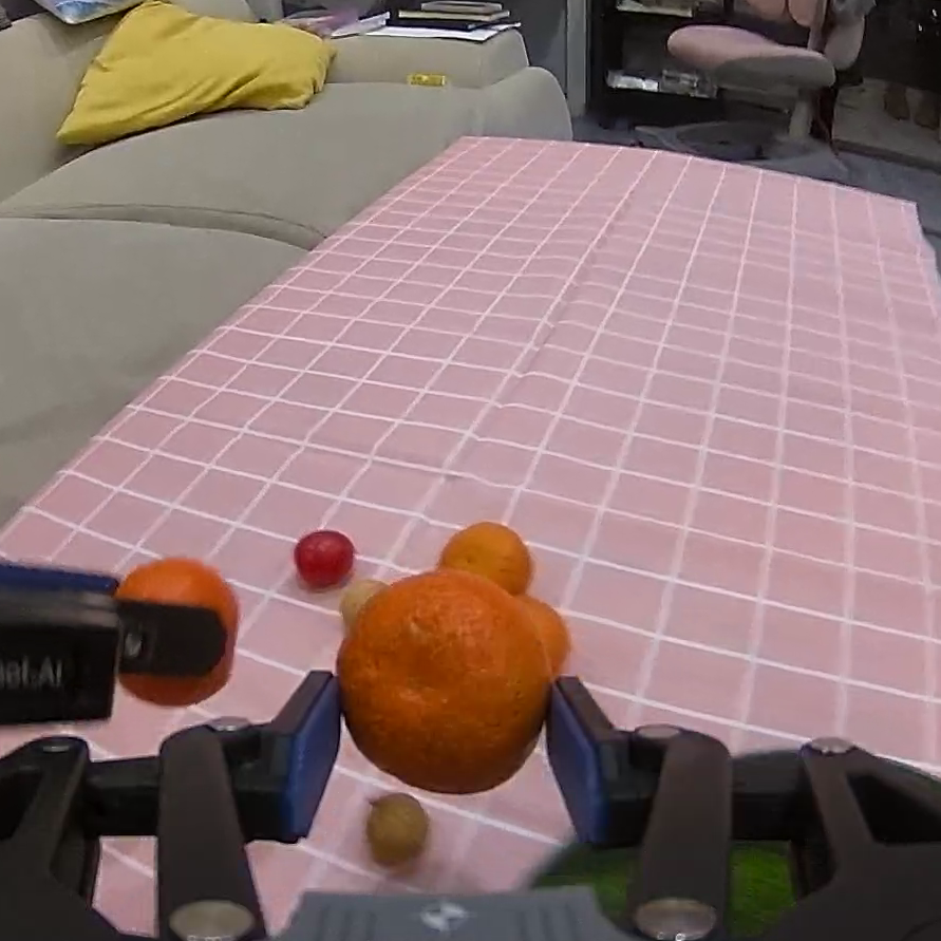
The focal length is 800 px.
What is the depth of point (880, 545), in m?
0.392
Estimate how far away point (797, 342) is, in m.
0.557
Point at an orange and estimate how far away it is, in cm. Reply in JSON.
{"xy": [443, 664], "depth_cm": 13.8}
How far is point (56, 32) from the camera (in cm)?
111.5
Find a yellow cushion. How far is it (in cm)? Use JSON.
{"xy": [167, 64], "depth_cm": 115.5}
